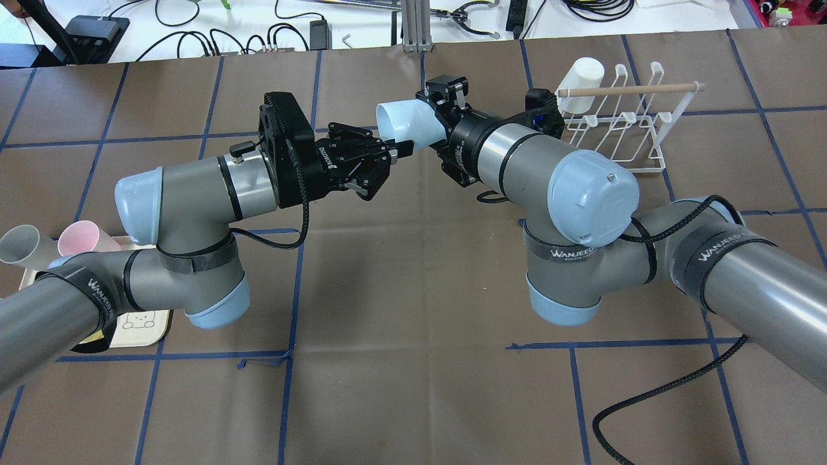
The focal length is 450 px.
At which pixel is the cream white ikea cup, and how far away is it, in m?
(586, 72), 0.817 m
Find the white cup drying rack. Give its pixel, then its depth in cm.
(652, 137), 92.6 cm
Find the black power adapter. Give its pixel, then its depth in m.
(516, 13), 1.191 m
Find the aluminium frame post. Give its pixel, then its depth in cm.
(417, 39), 103.6 cm
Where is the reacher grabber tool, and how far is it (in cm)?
(459, 13), 121.6 cm
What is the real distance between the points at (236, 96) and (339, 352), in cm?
64.9
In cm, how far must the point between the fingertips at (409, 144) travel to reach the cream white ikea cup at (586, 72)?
42.5
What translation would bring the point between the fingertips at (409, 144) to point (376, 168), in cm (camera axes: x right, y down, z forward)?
-3.8, 3.8, -5.4
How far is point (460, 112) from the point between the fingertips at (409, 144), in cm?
9.3
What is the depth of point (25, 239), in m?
0.863
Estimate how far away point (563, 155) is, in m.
0.398
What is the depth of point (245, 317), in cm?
83.0
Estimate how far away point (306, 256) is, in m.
0.872
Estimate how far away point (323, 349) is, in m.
0.798
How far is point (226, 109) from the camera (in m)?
1.035
